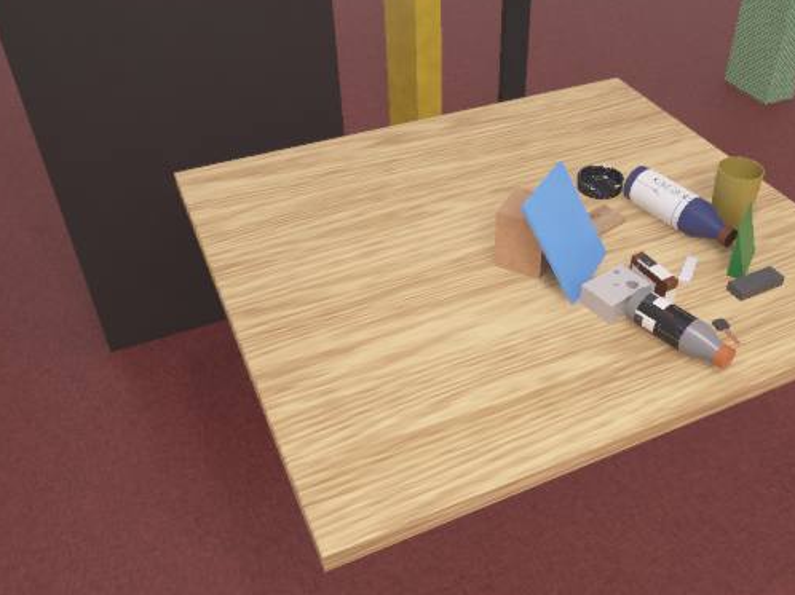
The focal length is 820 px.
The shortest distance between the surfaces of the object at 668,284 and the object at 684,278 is 3.2 centimeters.
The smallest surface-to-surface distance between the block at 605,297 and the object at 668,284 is 1.0 centimeters.
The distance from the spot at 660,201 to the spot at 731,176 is 12.3 centimeters.
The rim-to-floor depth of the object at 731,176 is 9.7 centimeters.
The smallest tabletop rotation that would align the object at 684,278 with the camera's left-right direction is 62°.
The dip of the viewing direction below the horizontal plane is 40°.
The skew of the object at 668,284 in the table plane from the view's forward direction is 25°.
